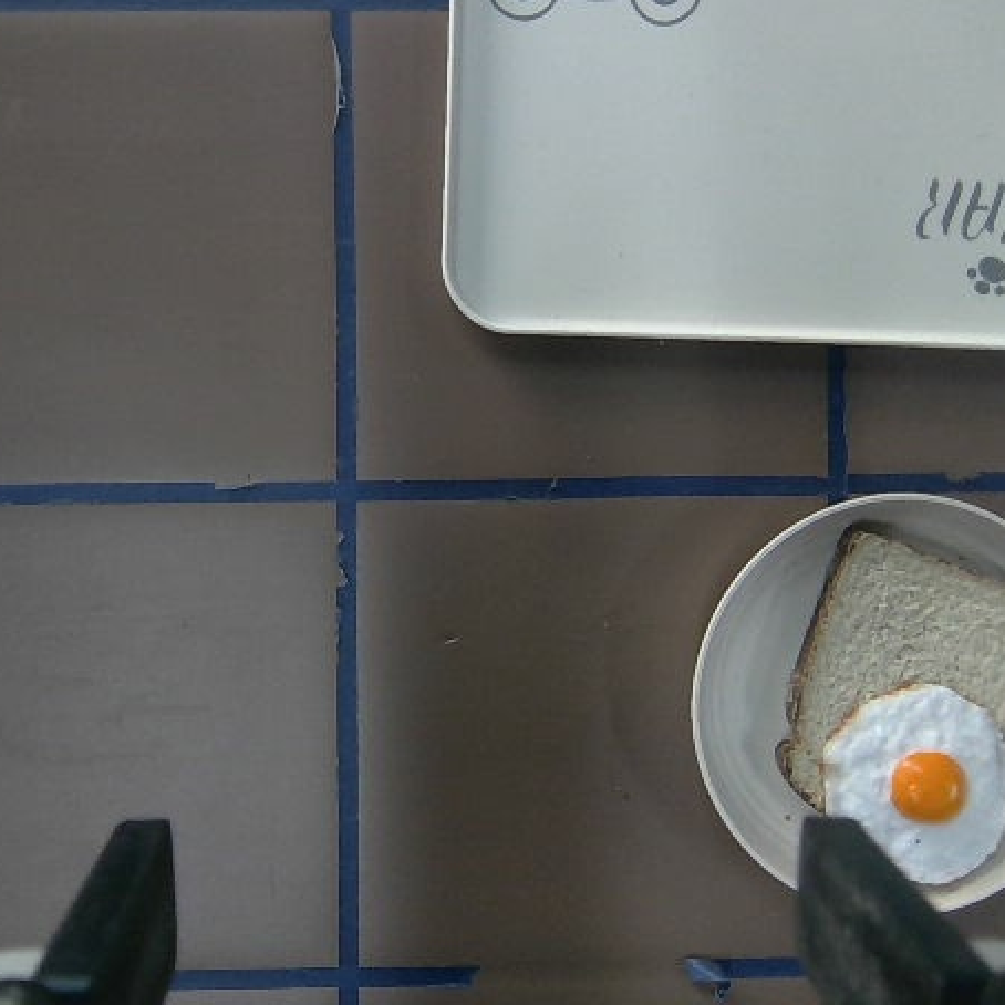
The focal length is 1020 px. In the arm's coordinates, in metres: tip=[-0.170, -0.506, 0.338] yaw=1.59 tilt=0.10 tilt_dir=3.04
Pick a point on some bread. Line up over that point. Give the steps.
Bread: at (902, 618)
Spot straight below the gripper: (415, 592)
Gap right in the image: about 0.228 m
Gap up in the image: about -0.012 m
Image right, in the arm's axes = (cos(yaw), sin(yaw)) = (cos(1.59), sin(1.59)) = (-0.019, 1.000)
Image up, in the arm's axes = (-sin(yaw), cos(yaw)) = (-1.000, -0.019)
Move = gap right * image right + gap up * image up = 0.228 * (-0.019, 1.000) + (-0.012) * (-1.000, -0.019) = (0.008, 0.228) m
Target = tip + move = (-0.170, -0.506) + (0.008, 0.228) = (-0.162, -0.278) m
Distance to move = sqrt(0.008^2 + 0.228^2) = 0.228 m
Lined up before the move (within 0.02 m)? 0.228 >= 0.02, so no
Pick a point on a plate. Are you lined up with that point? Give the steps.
Plate: at (758, 627)
Spot straight below the gripper: (415, 592)
Gap right in the image: about 0.166 m
Gap up in the image: about -0.018 m
Image right, in the arm's axes = (cos(yaw), sin(yaw)) = (cos(1.59), sin(1.59)) = (-0.019, 1.000)
Image up, in the arm's axes = (-sin(yaw), cos(yaw)) = (-1.000, -0.019)
Move = gap right * image right + gap up * image up = 0.166 * (-0.019, 1.000) + (-0.018) * (-1.000, -0.019) = (0.015, 0.166) m
Target = tip + move = (-0.170, -0.506) + (0.015, 0.166) = (-0.155, -0.340) m
Distance to move = sqrt(0.015^2 + 0.166^2) = 0.167 m
Lined up (within 0.02 m)? 0.167 >= 0.02, so no
